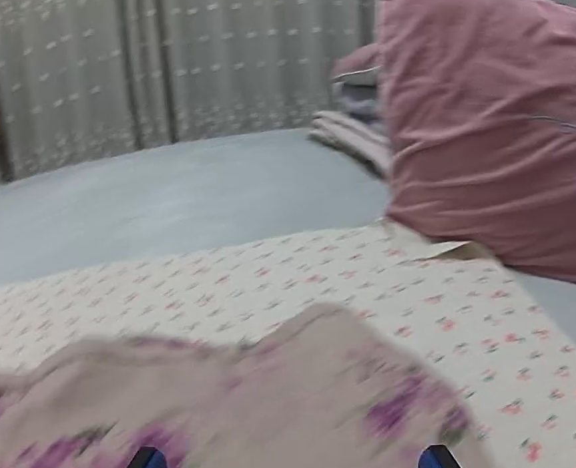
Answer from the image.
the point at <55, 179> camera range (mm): 1095
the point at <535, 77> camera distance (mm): 388
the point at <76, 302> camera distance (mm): 429
